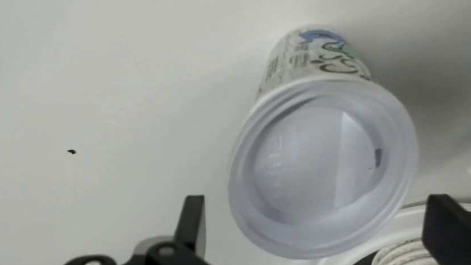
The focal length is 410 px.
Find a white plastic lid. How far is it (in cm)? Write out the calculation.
Location: (325, 156)
Edge pixels: (230, 172), (416, 164)
Size in pixels = √((416 − 230)² + (172 − 164)²) = 186 px
Actual size ≈ 8.8 cm
Distance = focal length × actual size / size in pixels = 410 × 8.8 / 186 = 19.4 cm
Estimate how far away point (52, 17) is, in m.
0.296
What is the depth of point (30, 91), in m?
0.335
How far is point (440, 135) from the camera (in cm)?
33.0
